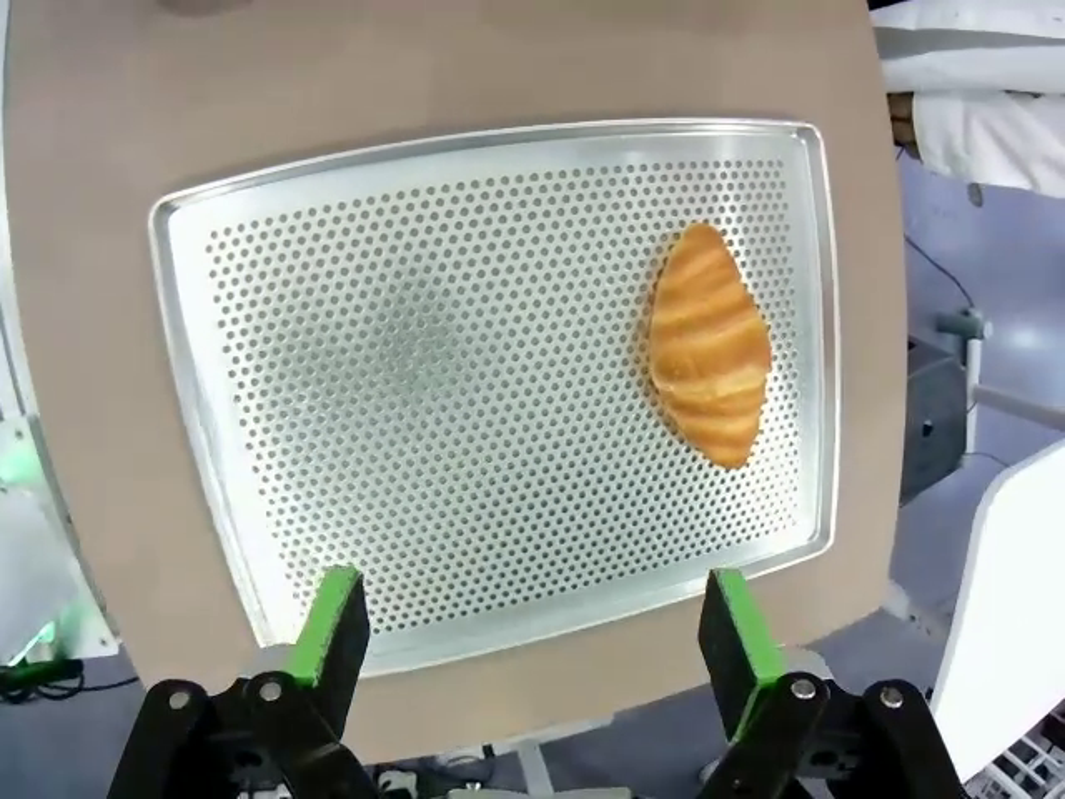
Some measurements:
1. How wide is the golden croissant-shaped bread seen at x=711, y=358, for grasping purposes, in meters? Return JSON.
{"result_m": 0.068}
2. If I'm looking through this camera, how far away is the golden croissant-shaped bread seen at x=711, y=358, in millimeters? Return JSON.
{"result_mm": 315}
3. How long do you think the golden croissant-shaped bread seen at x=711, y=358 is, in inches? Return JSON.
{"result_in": 5.3}
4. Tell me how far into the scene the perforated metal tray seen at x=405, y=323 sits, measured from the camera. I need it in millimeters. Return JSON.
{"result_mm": 323}
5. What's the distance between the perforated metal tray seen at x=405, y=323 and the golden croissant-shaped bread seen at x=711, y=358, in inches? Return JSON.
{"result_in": 6.6}
